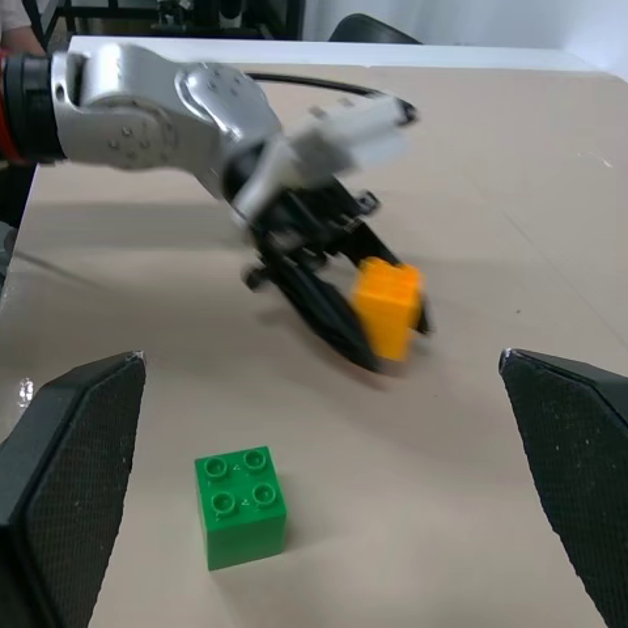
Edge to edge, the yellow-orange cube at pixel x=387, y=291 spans 1.4 inches.
